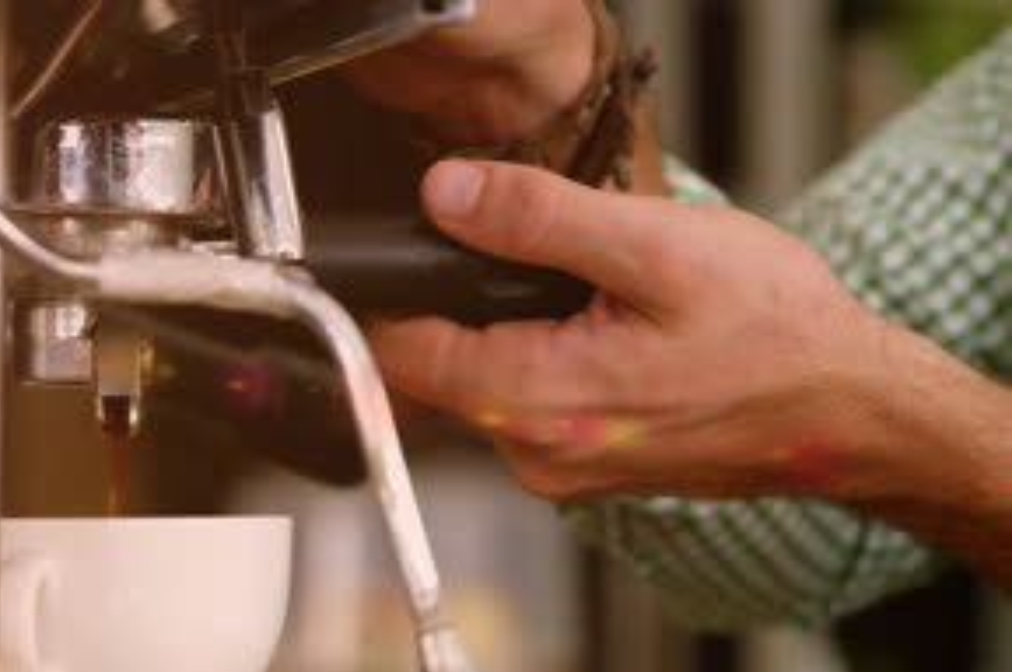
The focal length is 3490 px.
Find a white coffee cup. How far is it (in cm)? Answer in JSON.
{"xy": [145, 617], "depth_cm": 109.7}
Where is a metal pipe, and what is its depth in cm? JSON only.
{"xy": [379, 456], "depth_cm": 105.6}
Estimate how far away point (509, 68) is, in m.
1.32
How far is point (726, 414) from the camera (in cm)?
132.6
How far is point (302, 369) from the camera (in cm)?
119.9
